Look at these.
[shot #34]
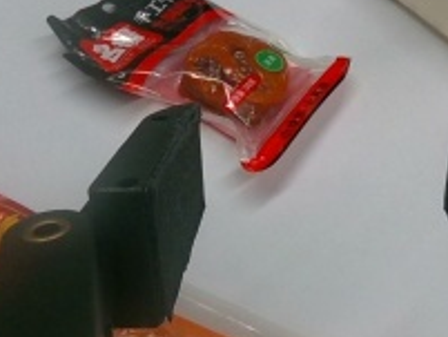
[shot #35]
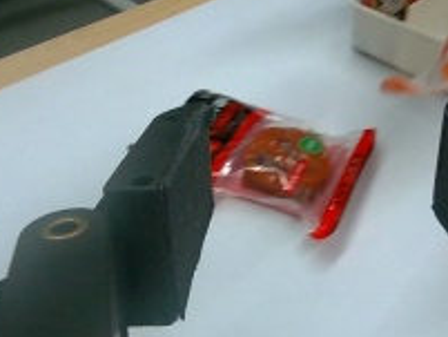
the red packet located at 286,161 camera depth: 32 centimeters
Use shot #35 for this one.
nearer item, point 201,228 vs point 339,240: Point 201,228
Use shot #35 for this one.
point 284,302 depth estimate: 27 centimeters
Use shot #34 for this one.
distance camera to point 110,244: 8 centimeters
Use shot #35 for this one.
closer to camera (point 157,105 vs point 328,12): Point 157,105
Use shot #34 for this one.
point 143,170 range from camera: 8 centimeters
